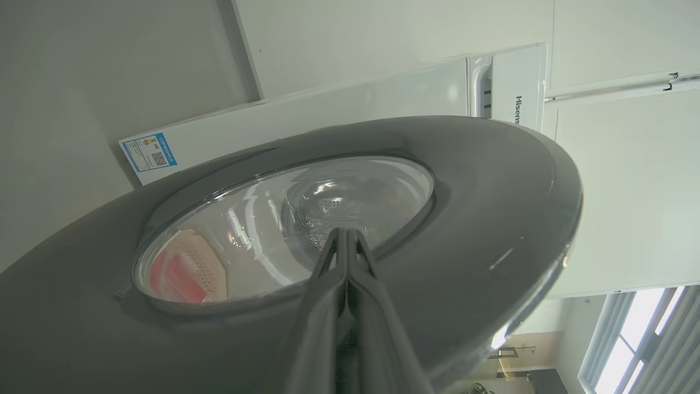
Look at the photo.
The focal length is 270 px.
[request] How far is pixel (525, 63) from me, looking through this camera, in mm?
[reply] 283 millimetres
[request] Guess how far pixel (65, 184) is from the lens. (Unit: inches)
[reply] 18.7 inches
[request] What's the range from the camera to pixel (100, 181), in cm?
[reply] 52.5 centimetres
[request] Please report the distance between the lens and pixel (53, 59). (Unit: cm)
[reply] 49.0 centimetres
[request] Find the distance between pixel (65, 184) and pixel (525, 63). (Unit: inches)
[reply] 29.4 inches
